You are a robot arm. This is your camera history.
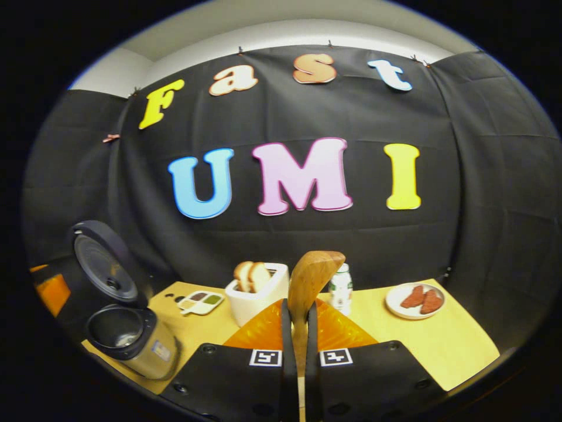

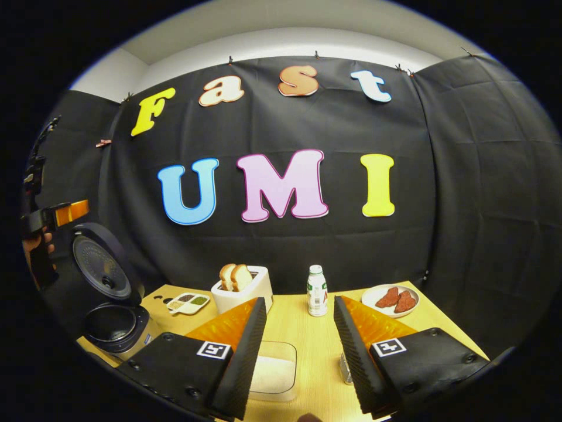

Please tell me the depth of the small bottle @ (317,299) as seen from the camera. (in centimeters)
around 50.7 cm

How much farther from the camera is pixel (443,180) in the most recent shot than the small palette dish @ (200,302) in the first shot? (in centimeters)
10.2 cm

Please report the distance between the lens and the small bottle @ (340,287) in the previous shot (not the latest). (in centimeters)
around 44.7 cm

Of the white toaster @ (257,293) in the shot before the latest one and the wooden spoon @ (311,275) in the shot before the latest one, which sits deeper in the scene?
the white toaster

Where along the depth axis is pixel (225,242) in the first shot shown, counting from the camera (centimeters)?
around 75.0 cm

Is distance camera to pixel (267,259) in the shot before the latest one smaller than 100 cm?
yes

